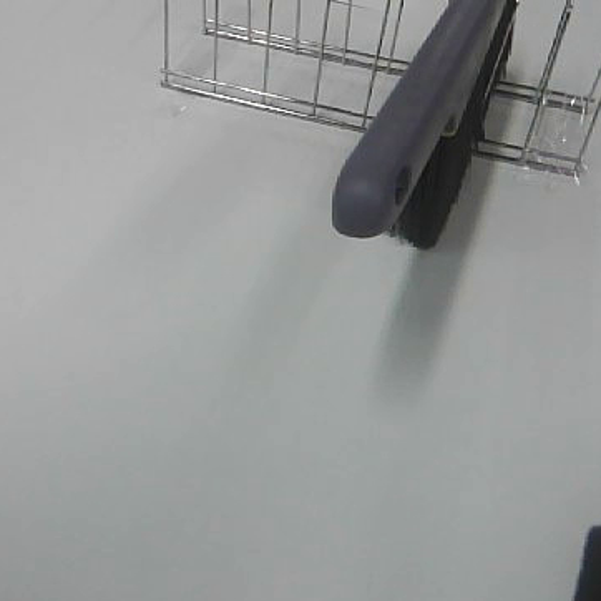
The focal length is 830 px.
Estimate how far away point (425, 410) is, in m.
0.427
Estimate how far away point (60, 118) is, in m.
0.560
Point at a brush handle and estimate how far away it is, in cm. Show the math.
Pixel: (427, 103)
Edge pixels: (390, 95), (444, 130)
Span in pixels = √((444 − 390)² + (130 − 95)²) = 64 px
Physical span ≈ 3.1 cm
Distance = focal length × physical span ÷ span in pixels = 830 × 3.1 ÷ 64 = 40.2 cm
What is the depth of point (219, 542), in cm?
37.5
